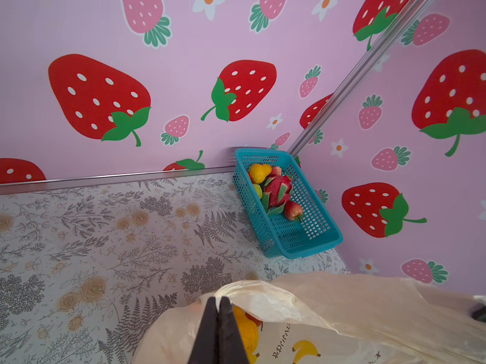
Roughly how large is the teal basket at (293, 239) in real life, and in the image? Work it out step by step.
Real span ≈ 35.8 cm
Edge pixels: (262, 149), (307, 256)
Apparent span = sqrt((307 - 262)^2 + (256 - 149)^2) = 116 px
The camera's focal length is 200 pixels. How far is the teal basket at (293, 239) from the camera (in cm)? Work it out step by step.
Distance from the camera = focal length * real span / apparent span = 200 * 35.8 / 116 = 61.7 cm
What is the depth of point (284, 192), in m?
0.659
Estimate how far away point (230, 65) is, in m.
0.472
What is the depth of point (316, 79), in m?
0.626
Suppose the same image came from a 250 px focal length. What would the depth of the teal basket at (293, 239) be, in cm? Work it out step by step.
Distance from the camera = focal length * real span / apparent span = 250 * 35.8 / 116 = 77.2 cm
